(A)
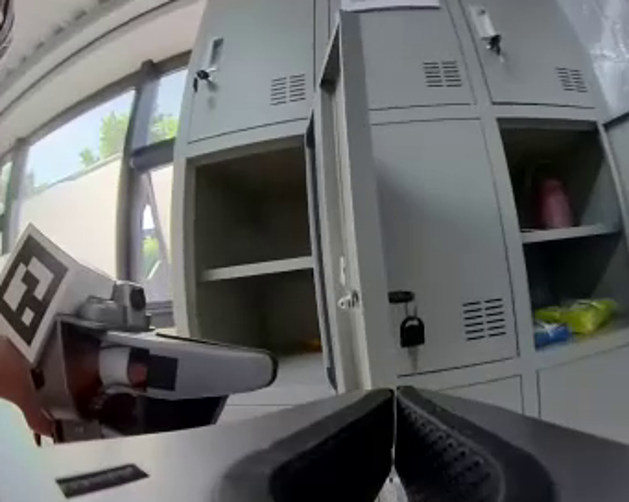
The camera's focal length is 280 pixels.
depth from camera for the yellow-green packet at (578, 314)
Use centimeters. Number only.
36.6
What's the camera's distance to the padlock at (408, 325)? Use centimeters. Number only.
39.5
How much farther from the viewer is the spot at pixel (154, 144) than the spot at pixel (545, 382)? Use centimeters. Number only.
117.0
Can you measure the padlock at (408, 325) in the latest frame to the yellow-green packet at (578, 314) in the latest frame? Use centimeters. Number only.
34.9
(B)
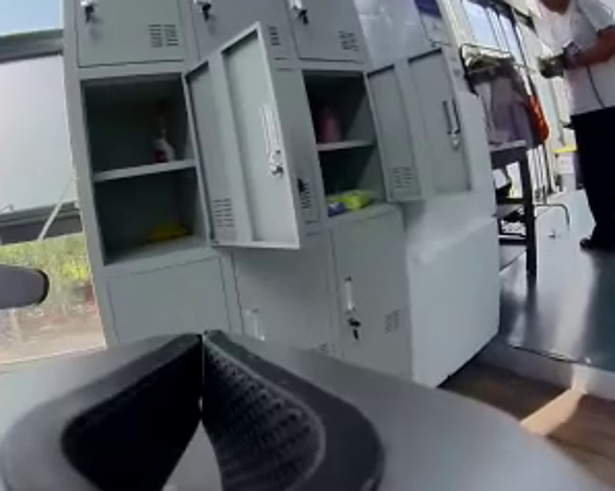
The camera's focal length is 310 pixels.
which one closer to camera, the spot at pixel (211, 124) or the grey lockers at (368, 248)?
spot at pixel (211, 124)
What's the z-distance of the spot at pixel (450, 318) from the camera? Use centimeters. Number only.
113.5
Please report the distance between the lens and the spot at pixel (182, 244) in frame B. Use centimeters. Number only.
75.7
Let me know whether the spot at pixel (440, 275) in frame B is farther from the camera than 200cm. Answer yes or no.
No.
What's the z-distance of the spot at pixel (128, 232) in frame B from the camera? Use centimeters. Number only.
90.7
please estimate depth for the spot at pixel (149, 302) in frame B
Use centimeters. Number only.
62.8
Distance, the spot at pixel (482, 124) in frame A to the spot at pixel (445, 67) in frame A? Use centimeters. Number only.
14.0
